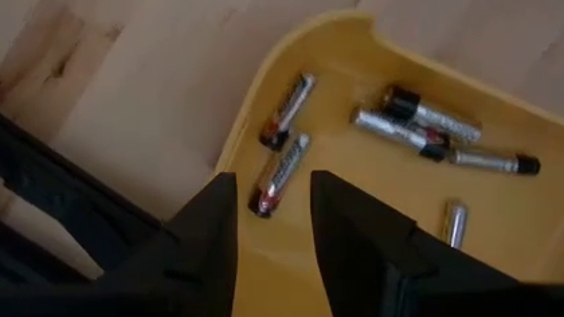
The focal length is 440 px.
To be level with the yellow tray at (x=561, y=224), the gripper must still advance 100 millimetres.
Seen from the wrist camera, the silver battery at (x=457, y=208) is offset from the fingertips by 111 millimetres right.
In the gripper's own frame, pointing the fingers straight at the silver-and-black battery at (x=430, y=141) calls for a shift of 89 millimetres right and 30 millimetres down.
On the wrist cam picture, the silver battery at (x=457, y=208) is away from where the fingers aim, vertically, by 69 millimetres down.
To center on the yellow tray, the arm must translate right.
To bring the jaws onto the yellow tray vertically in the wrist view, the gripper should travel 77 millimetres down.
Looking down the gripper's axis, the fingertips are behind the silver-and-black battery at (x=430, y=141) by 101 millimetres.
